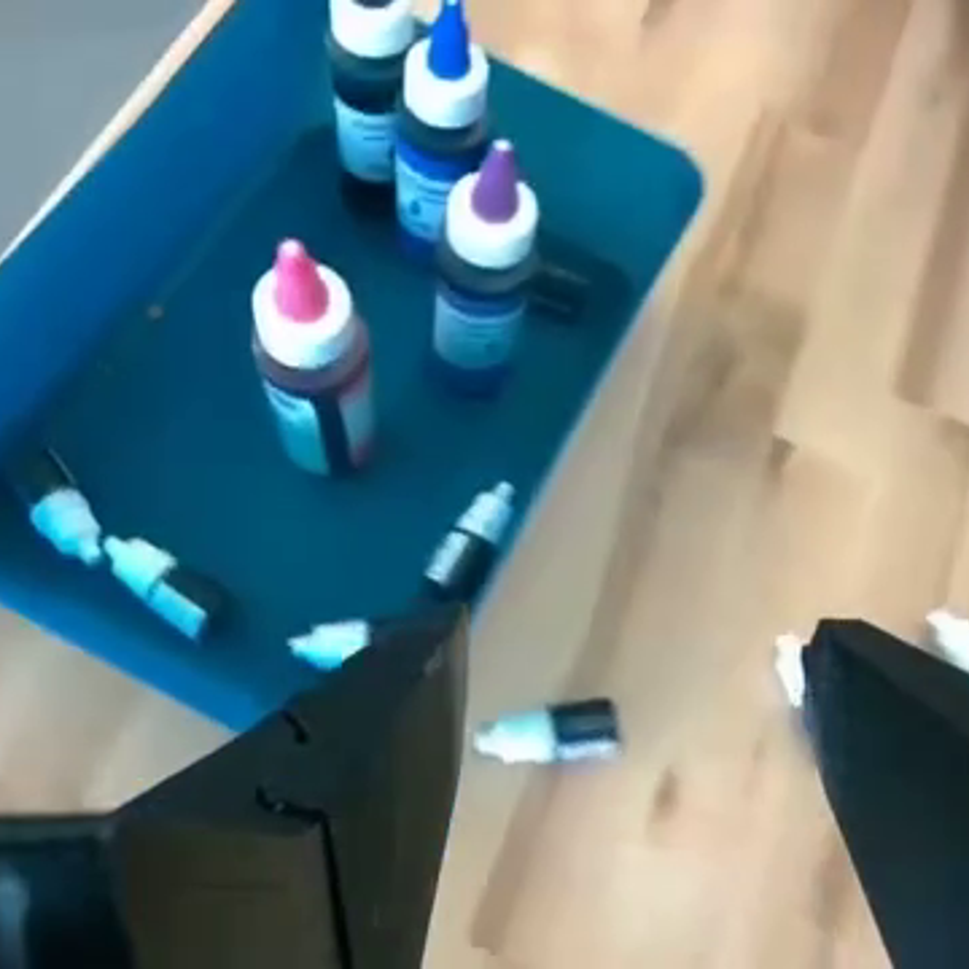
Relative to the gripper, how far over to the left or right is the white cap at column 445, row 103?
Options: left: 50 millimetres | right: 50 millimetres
left: 50 millimetres

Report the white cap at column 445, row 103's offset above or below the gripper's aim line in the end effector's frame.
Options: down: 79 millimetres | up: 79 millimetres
up: 79 millimetres

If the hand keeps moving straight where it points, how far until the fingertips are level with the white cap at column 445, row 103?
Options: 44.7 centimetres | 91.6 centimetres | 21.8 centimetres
21.8 centimetres

